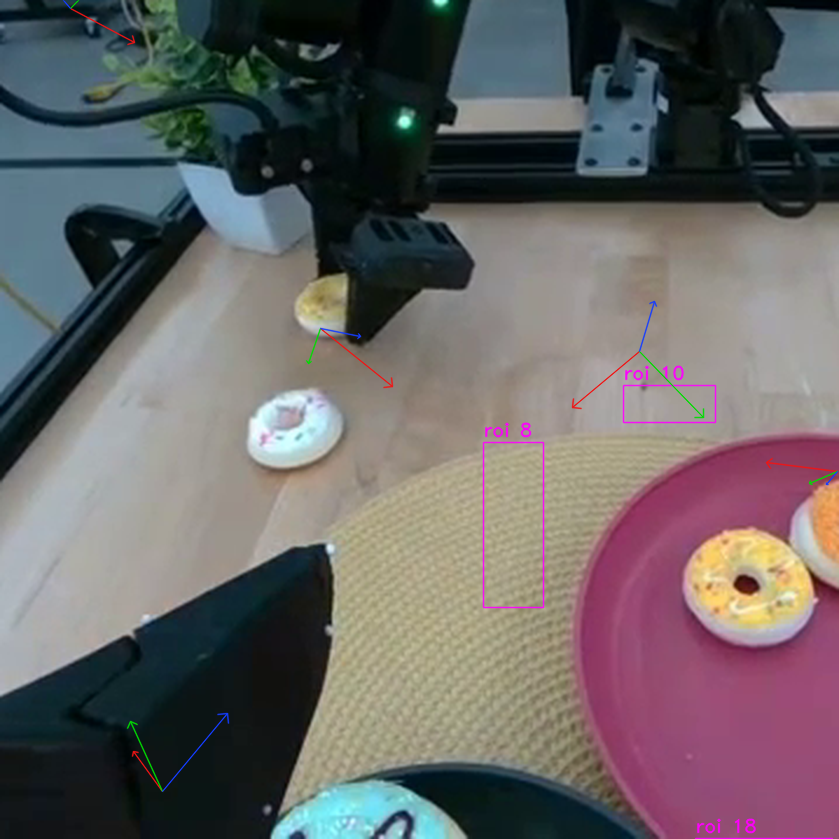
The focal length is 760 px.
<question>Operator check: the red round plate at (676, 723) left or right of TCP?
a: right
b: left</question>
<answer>a: right</answer>
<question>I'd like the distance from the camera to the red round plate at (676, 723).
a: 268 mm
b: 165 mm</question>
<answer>a: 268 mm</answer>
